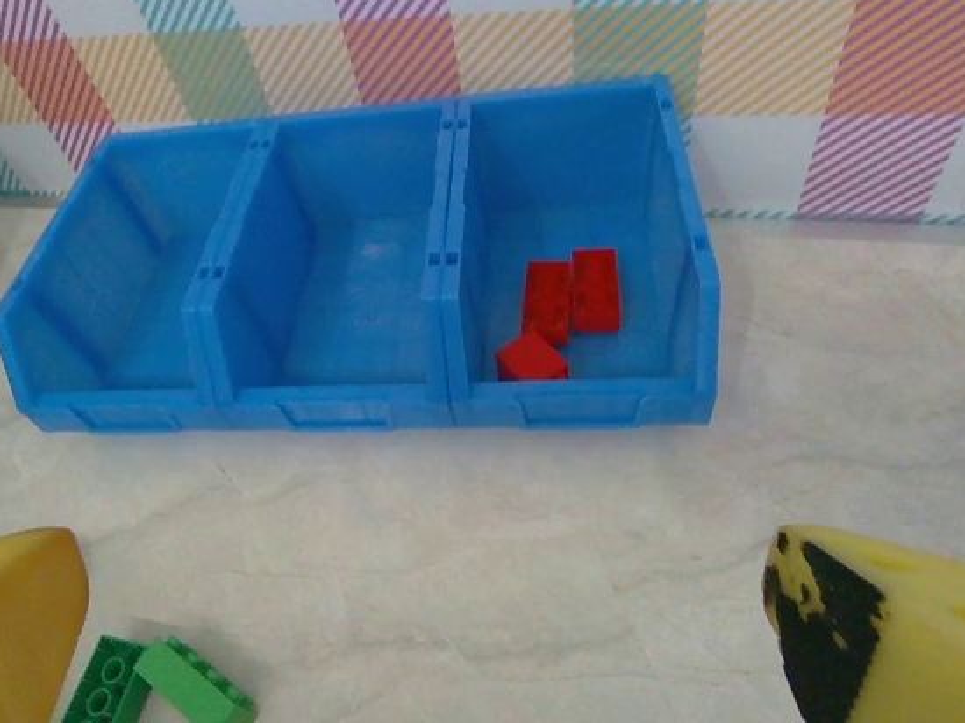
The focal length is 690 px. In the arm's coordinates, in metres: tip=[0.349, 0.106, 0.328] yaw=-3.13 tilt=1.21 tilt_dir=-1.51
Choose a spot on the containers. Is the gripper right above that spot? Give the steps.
Containers: pixel (579, 404)
Going straight down, the gripper lands: below the picture
Error right in the picture ≈ 0.055 m
Error up in the picture ≈ 0.197 m
Picture right, in the arm's axes = (cos(yaw), sin(yaw)) = (cos(-3.13), sin(-3.13)) = (-1.000, -0.012)
Picture up, in the arm's axes = (-sin(yaw), cos(yaw)) = (0.012, -1.000)
Move = error right * picture right + error up * picture up = 0.055 * (-1.000, -0.012) + 0.197 * (0.012, -1.000) = (-0.053, -0.198) m
New position = tip + move = (0.349, 0.106) + (-0.053, -0.198) = (0.296, -0.092) m
Length of the move = sqrt((-0.053)^2 + (-0.198)^2) = 0.205 m
Lined up (within 0.02 m)? 0.205 >= 0.02, so no
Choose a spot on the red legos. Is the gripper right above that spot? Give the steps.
Red legos: pixel (571, 304)
Going straight down, the gripper lands: below the picture
Error right in the picture ≈ 0.065 m
Error up in the picture ≈ 0.296 m
Picture right, in the arm's axes = (cos(yaw), sin(yaw)) = (cos(-3.13), sin(-3.13)) = (-1.000, -0.012)
Picture up, in the arm's axes = (-sin(yaw), cos(yaw)) = (0.012, -1.000)
Move = error right * picture right + error up * picture up = 0.065 * (-1.000, -0.012) + 0.296 * (0.012, -1.000) = (-0.061, -0.297) m
New position = tip + move = (0.349, 0.106) + (-0.061, -0.297) = (0.288, -0.191) m
Length of the move = sqrt((-0.061)^2 + (-0.297)^2) = 0.303 m
Lined up (within 0.02 m)? 0.303 >= 0.02, so no
